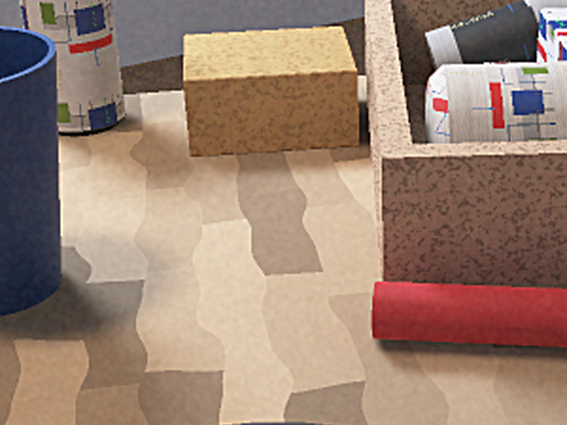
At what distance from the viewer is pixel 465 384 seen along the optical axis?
485mm

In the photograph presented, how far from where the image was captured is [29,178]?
1.744ft

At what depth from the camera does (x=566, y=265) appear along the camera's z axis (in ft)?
1.73

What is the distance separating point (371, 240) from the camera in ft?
1.98

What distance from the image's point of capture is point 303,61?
2.333ft

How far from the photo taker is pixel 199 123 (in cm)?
70.2
